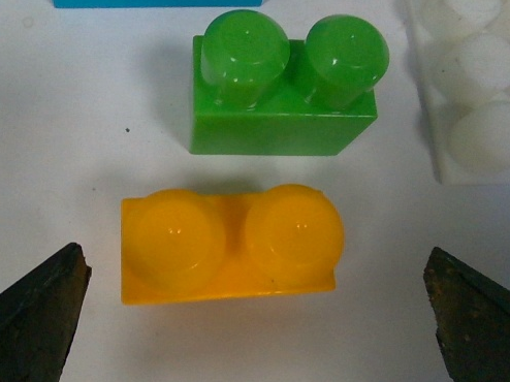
Along the viewing direction, how far away is the orange-yellow block?
Answer:
Approximately 9.8 cm.
What would you say the width of the orange-yellow block is?
Answer:
Approximately 2.9 cm.
What would the orange-yellow block measure tip to tip?
Answer:
Approximately 5.5 cm.
